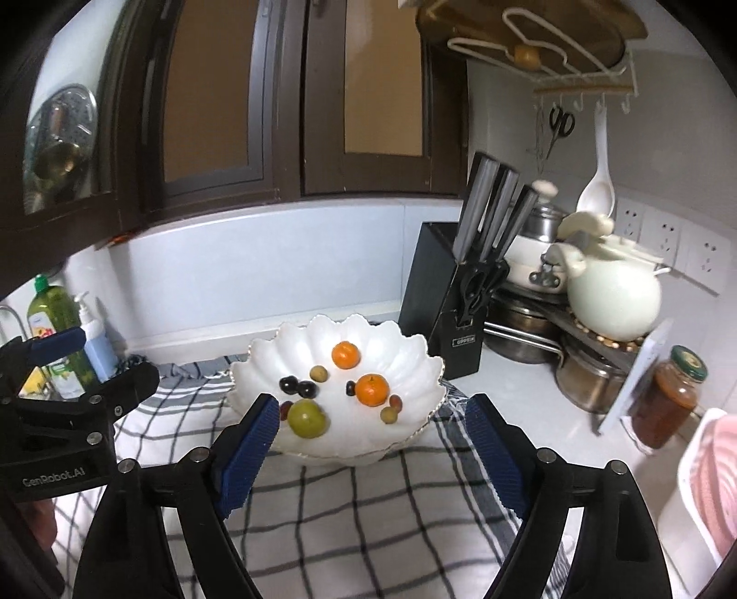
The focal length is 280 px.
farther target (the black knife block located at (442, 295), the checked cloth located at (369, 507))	black knife block
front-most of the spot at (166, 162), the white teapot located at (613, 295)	white teapot located at (613, 295)
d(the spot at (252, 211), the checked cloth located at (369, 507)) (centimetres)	46.4
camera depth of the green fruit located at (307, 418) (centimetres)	30.7
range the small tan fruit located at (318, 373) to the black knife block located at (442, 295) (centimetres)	21.2
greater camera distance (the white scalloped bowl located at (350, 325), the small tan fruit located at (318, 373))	white scalloped bowl
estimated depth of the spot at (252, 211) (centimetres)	42.8
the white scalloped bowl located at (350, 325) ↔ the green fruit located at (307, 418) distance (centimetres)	20.4
